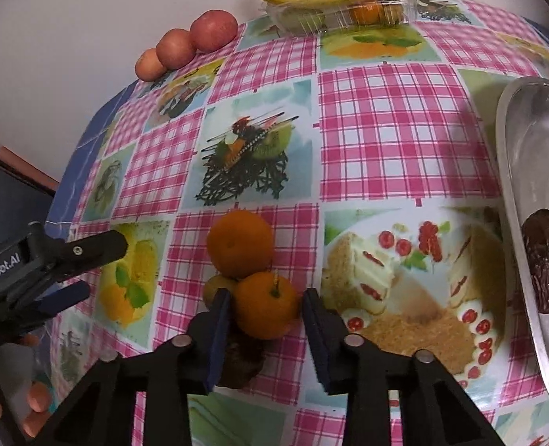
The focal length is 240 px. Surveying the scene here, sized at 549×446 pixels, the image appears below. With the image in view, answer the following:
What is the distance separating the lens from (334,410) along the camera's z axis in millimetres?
101

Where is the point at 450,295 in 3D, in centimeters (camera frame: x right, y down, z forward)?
(9.5, 3.7, 10.1)

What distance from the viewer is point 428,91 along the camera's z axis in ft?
0.454

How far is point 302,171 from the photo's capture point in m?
0.164

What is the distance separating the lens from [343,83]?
17.2 cm

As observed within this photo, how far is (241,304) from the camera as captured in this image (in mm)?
112

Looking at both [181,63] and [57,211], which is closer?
[181,63]

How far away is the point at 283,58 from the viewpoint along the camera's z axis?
0.719 ft

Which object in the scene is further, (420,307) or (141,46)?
(141,46)

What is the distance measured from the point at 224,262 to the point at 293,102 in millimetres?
142

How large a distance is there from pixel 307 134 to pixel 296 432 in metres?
0.200

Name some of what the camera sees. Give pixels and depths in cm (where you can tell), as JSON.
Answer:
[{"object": "steel tray", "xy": [519, 198]}, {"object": "small yellow fruit", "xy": [214, 289]}, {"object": "dark brown fruit", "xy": [243, 361], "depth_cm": 10.7}]

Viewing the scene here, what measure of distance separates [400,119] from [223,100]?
0.174 m

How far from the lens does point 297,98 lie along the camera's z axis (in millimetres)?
187

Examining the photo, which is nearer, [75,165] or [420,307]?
[420,307]

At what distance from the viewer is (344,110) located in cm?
16.4

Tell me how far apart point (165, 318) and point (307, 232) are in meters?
0.128

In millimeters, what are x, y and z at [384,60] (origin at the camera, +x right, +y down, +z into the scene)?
(98, -144, 163)
